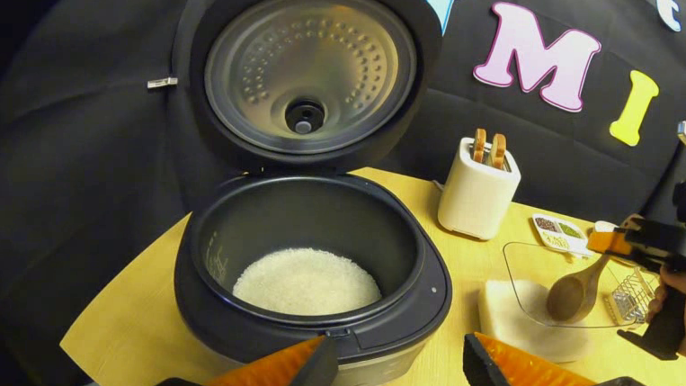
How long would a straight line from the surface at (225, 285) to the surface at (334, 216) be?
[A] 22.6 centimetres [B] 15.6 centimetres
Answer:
[B] 15.6 centimetres
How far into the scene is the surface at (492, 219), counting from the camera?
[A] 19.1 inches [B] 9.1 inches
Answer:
[A] 19.1 inches
